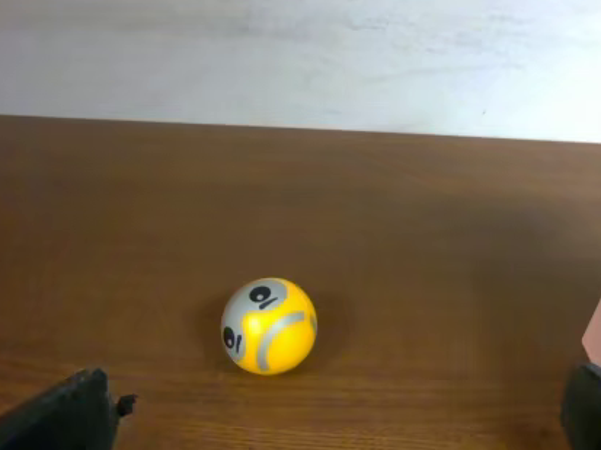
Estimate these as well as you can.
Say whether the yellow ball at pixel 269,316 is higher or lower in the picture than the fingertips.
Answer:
The yellow ball at pixel 269,316 is higher in the picture.
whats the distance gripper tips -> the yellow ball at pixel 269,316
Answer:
About 18.5 centimeters straight-line.
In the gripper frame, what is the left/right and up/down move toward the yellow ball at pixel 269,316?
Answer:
Go 4.3 centimeters left and 9.6 centimeters down.
